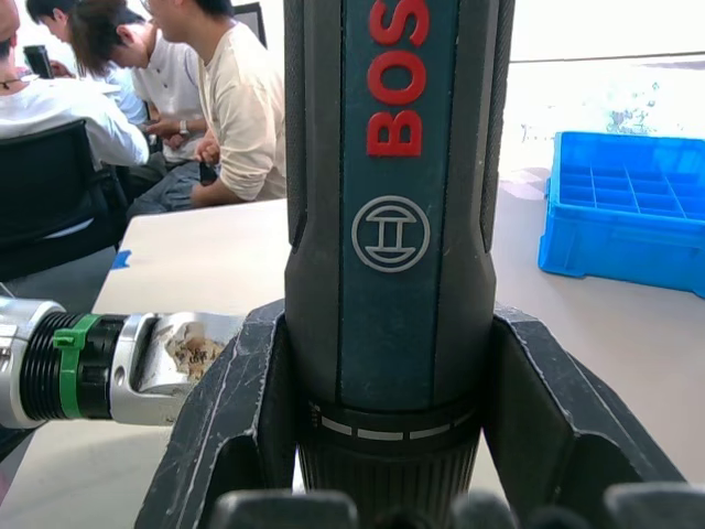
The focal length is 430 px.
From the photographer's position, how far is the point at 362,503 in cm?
7.9

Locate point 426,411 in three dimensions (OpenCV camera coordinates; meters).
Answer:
(0.012, 0.025, 0.072)

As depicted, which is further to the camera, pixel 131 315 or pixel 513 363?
pixel 131 315

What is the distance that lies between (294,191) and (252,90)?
3.268 ft

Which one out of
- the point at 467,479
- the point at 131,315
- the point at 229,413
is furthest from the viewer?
the point at 131,315

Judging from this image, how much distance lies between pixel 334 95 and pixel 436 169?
18 millimetres

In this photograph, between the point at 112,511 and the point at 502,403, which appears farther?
the point at 112,511

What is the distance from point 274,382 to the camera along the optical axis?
0.213ft

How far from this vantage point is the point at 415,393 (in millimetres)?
71

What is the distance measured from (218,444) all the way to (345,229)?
34 millimetres

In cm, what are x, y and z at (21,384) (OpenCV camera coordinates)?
(-16.8, 6.0, 21.3)

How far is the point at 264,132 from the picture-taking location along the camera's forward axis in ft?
3.301

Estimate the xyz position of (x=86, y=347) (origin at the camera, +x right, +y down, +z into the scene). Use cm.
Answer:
(-13.5, 4.2, 21.5)

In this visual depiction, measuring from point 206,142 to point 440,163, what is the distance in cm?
119.5

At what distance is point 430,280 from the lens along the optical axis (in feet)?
0.215

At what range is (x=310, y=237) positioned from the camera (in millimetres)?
67

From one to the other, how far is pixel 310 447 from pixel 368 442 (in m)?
0.013

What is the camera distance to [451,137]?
61 millimetres

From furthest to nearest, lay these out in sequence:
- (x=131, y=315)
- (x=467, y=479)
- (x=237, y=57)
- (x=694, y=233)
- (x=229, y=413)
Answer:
(x=237, y=57) → (x=694, y=233) → (x=131, y=315) → (x=467, y=479) → (x=229, y=413)

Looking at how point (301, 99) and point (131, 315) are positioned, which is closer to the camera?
point (301, 99)

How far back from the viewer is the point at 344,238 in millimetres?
65

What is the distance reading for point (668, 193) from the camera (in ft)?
1.684

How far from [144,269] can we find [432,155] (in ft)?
1.666
